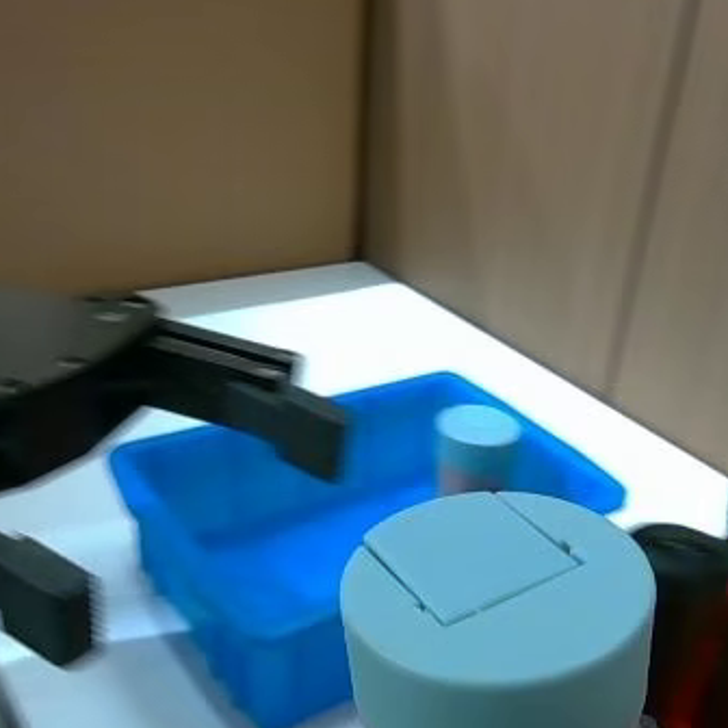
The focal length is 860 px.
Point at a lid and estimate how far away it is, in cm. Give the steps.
Location: (495, 607)
Edge pixels: (347, 640), (648, 640)
Size in pixels = 648 − 347 = 301 px
Actual size ≈ 4.2 cm
Depth = focal length × actual size ÷ size in pixels = 860 × 4.2 ÷ 301 = 12.0 cm
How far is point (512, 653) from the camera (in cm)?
11.2
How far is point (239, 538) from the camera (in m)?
0.515
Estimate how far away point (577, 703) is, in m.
0.112
